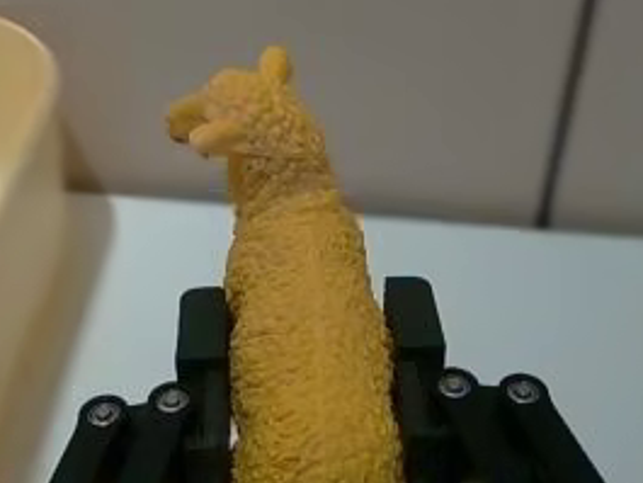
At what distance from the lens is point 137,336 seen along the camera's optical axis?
33.1 centimetres

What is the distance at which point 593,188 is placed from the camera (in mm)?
363

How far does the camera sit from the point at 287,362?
158 millimetres

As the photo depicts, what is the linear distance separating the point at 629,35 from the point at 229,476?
22.1 centimetres

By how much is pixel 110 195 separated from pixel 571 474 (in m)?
0.283

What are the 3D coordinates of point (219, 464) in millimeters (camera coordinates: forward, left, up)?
(151, 16, -34)

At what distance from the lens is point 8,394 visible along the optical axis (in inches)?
12.22

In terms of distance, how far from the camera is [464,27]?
31.6 centimetres

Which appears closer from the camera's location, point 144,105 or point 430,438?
point 430,438

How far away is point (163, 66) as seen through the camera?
342 millimetres

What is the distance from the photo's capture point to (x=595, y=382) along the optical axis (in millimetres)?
329

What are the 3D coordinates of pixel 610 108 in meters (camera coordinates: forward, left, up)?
(0.334, -0.101, 0.047)

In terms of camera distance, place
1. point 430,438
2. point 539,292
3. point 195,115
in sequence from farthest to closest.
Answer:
1. point 539,292
2. point 195,115
3. point 430,438

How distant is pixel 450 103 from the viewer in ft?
1.120

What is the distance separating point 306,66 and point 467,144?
0.067 meters

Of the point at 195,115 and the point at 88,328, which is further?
the point at 88,328

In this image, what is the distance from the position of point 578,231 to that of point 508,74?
8.2cm

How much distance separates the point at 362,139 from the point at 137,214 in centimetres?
9.1

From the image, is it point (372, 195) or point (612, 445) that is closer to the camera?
point (612, 445)

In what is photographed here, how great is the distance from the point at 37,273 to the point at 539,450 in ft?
0.725

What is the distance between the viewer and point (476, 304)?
1.137 feet

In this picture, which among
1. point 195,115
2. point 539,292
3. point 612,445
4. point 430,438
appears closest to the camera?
point 430,438

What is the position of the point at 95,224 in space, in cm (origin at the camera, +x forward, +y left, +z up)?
(36.4, 8.6, 0.7)
